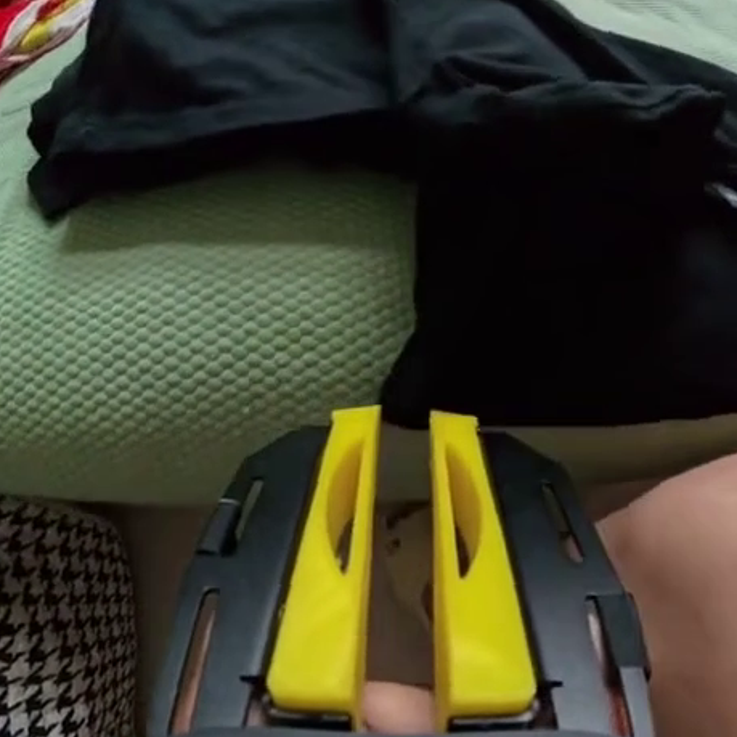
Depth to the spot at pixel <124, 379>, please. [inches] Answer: 9.4 in.
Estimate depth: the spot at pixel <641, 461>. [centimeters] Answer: The depth is 31.4 cm.
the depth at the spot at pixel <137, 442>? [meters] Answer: Approximately 0.246 m.
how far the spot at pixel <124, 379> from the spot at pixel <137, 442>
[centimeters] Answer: My estimate is 3.8 cm.
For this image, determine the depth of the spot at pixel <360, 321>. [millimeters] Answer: Roughly 253 mm.
